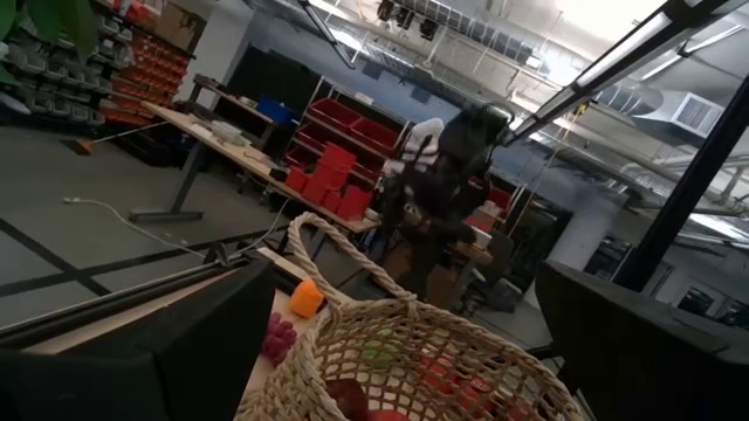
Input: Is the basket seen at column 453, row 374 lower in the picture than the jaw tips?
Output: Yes
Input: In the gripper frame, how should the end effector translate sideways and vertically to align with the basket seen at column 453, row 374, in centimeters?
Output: Right: 8 centimetres / down: 28 centimetres
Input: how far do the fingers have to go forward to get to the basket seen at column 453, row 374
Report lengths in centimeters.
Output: 26 centimetres
